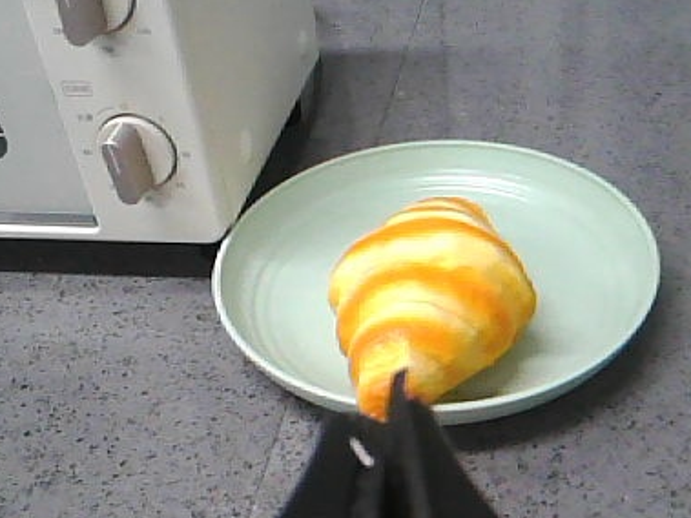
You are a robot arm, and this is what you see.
Where in the image do you see the bread, and how far from the camera (in mm)? If something is missing from the image, reply "None". Answer: (429, 301), 327 mm
Tell me the along-axis distance from the gripper's tips to the oven at (26, 20). Roughly is fine. Tell me briefly. If something is missing from the image, reply "None". Answer: Roughly 279 mm.
Find a pale green plate. Give the pixel, then the depth in mm. If something is missing from the image, reply "None". Answer: (598, 228), 425 mm
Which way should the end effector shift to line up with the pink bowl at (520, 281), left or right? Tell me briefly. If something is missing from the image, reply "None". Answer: None
